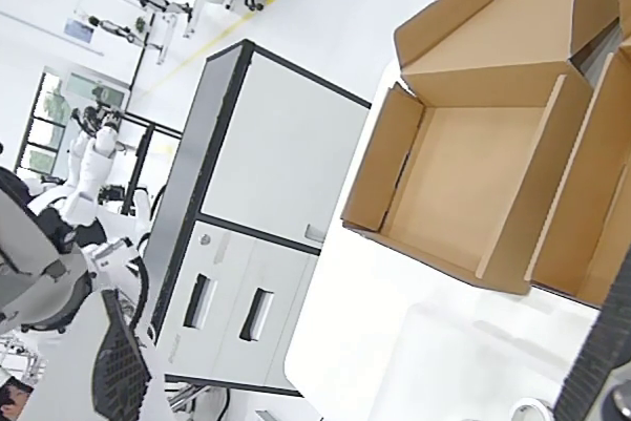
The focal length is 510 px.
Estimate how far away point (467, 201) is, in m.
0.620
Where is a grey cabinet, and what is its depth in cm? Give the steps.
Location: (249, 233)
Endpoints: (206, 382), (286, 62)
Size in pixels = √((286 - 206)² + (382 - 62)²) = 330 px
Physical size ≈ 70.4 cm
Distance from the camera = focal length × physical size / size in pixels = 510 × 70.4 / 330 = 108.8 cm
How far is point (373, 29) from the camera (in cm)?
255.5
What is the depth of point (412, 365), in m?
0.518
